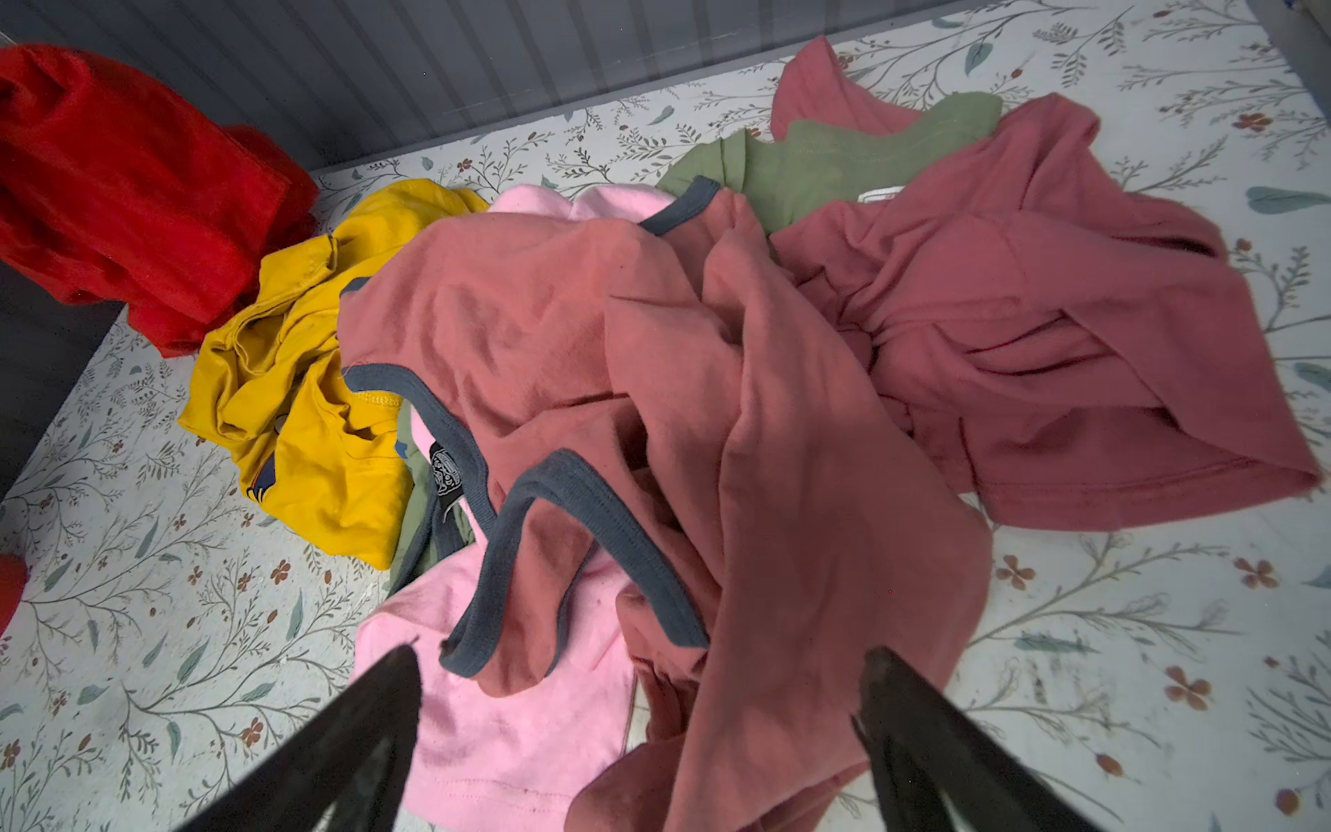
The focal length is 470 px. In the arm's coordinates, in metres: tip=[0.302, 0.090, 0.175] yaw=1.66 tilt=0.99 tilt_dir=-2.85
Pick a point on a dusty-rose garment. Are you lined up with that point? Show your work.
Dusty-rose garment: at (631, 376)
Going straight down, the gripper lands at: (699, 672)
Offset right in the picture ~ -0.018 m
Offset up in the picture ~ 0.098 m
Picture right, in the arm's axes = (cos(yaw), sin(yaw)) = (cos(1.66), sin(1.66)) = (-0.089, 0.996)
Picture up, in the arm's axes = (-sin(yaw), cos(yaw)) = (-0.996, -0.089)
Move = offset right * picture right + offset up * picture up = -0.018 * (-0.089, 0.996) + 0.098 * (-0.996, -0.089) = (-0.096, -0.027) m
Target = tip + move = (0.302, 0.090) + (-0.096, -0.027) = (0.206, 0.063) m
Distance to move = sqrt((-0.096)**2 + (-0.027)**2) = 0.100 m
Lined up (within 0.02 m)? 0.100 >= 0.02, so no
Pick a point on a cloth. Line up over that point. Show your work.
Cloth: at (1037, 304)
Going straight down, the gripper lands at: (699, 672)
Offset right in the picture ~ 0.141 m
Offset up in the picture ~ 0.120 m
Picture right, in the arm's axes = (cos(yaw), sin(yaw)) = (cos(1.66), sin(1.66)) = (-0.089, 0.996)
Picture up, in the arm's axes = (-sin(yaw), cos(yaw)) = (-0.996, -0.089)
Move = offset right * picture right + offset up * picture up = 0.141 * (-0.089, 0.996) + 0.120 * (-0.996, -0.089) = (-0.132, 0.130) m
Target = tip + move = (0.302, 0.090) + (-0.132, 0.130) = (0.170, 0.220) m
Distance to move = sqrt((-0.132)**2 + 0.130**2) = 0.185 m
Lined up before the move (within 0.02 m)? 0.185 >= 0.02, so no
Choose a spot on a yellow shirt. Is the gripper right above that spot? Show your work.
Yellow shirt: at (307, 435)
Going straight down, the gripper lands at: (699, 672)
Offset right in the picture ~ -0.296 m
Offset up in the picture ~ 0.149 m
Picture right, in the arm's axes = (cos(yaw), sin(yaw)) = (cos(1.66), sin(1.66)) = (-0.089, 0.996)
Picture up, in the arm's axes = (-sin(yaw), cos(yaw)) = (-0.996, -0.089)
Move = offset right * picture right + offset up * picture up = -0.296 * (-0.089, 0.996) + 0.149 * (-0.996, -0.089) = (-0.122, -0.308) m
Target = tip + move = (0.302, 0.090) + (-0.122, -0.308) = (0.180, -0.218) m
Distance to move = sqrt((-0.122)**2 + (-0.308)**2) = 0.331 m
Lined up (within 0.02 m)? 0.331 >= 0.02, so no
